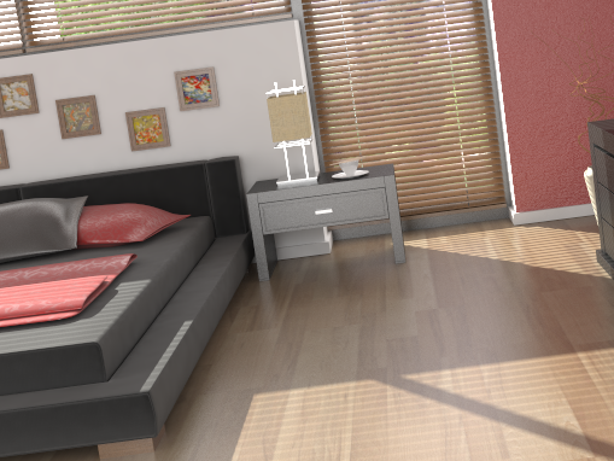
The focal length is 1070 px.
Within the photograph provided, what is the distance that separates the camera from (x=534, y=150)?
5.45 m

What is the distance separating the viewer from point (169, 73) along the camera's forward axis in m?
5.41

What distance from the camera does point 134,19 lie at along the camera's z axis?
5702 mm

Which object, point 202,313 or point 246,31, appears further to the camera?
point 246,31

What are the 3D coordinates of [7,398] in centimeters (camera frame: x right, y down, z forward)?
(-88, 49, 328)

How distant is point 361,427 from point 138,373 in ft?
2.33

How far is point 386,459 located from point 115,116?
3086 millimetres

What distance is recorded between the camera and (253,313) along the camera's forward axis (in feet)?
15.0

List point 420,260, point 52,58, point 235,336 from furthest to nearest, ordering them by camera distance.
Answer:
1. point 52,58
2. point 420,260
3. point 235,336

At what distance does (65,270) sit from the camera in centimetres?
427

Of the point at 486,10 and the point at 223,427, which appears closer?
the point at 223,427

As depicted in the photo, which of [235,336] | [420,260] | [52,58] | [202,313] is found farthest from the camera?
[52,58]

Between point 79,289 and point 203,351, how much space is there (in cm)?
56

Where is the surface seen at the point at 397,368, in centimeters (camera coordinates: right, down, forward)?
(30, 46, 358)

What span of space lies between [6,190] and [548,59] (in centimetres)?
278

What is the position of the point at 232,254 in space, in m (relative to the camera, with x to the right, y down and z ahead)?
(-0.34, 0.10, 4.91)

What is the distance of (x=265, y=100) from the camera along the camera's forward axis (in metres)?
5.40

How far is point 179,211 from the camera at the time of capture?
535cm

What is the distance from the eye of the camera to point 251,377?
3730 mm

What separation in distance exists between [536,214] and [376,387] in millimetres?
2356

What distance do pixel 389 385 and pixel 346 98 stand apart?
2505mm

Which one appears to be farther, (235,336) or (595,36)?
(595,36)

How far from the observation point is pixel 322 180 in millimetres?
5135
